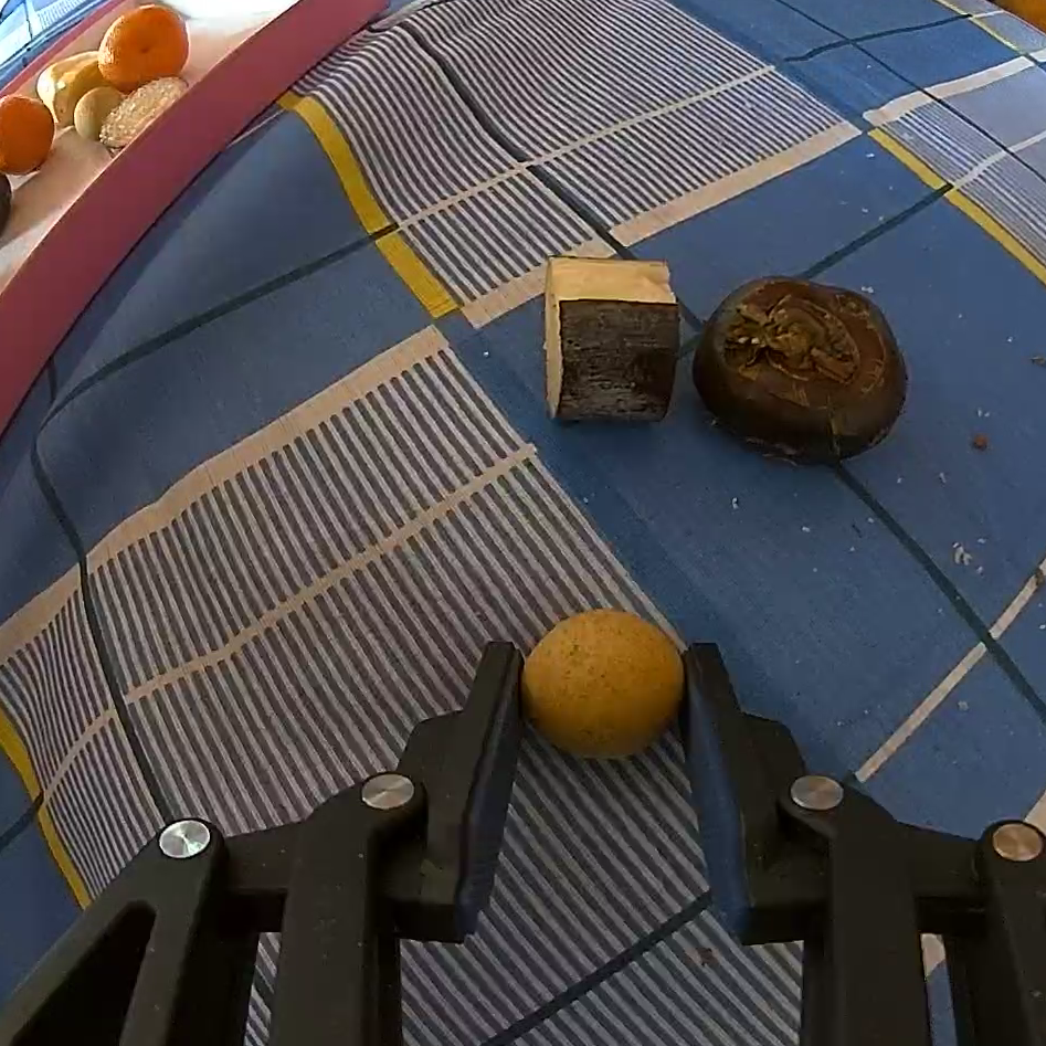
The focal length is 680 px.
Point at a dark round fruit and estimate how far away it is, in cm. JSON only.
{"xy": [799, 367], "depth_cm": 12.8}
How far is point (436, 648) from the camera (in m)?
0.123
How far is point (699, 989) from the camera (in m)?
0.097
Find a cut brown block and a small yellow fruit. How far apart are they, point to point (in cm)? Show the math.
Cut brown block: pixel (611, 355), depth ≈ 12.2 cm
Small yellow fruit: pixel (602, 684), depth ≈ 10.3 cm
Gap in the image plane ≈ 5.5 cm
Depth gap = 12.2 − 10.3 = 1.9 cm
Distance = √(gap in the image plane² + depth gap²) = √(5.5² + 1.9²) = 5.8 cm
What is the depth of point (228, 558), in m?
0.128
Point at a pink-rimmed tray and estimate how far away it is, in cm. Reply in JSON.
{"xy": [96, 220], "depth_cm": 14.7}
